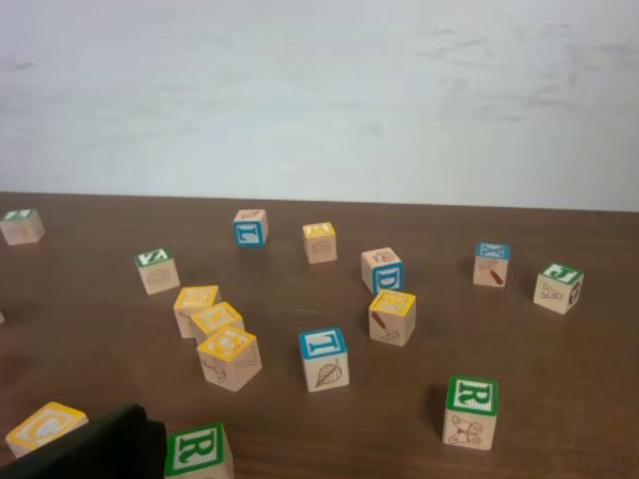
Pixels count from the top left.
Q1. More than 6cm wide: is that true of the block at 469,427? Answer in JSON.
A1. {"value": false}

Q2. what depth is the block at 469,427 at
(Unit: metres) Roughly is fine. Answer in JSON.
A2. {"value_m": 0.28}

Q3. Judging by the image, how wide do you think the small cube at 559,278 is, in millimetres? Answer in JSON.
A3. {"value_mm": 35}

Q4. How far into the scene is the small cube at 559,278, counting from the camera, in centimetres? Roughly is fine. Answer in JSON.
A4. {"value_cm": 41}

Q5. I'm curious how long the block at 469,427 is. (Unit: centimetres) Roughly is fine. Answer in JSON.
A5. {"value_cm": 4}

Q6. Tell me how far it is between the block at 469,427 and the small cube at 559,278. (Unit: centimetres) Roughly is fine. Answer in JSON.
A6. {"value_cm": 18}

